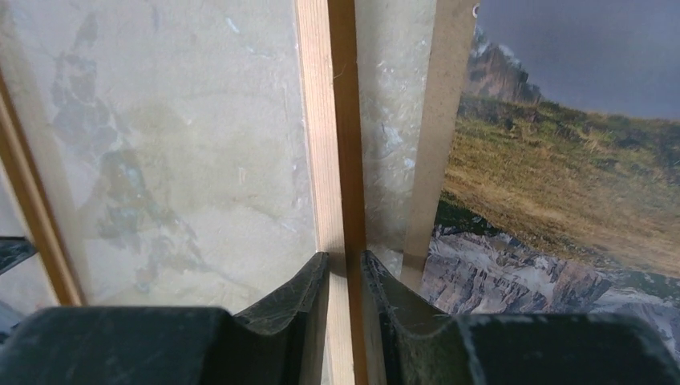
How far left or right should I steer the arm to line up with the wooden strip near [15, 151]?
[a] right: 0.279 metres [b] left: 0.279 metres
[b]
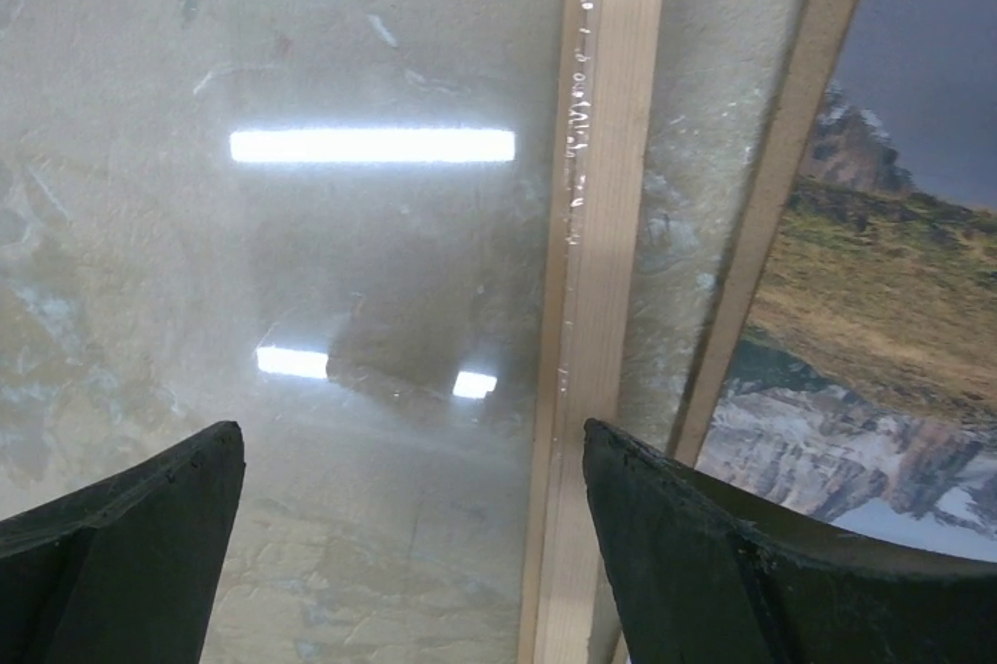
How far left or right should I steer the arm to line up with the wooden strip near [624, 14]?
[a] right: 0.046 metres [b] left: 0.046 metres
[a]
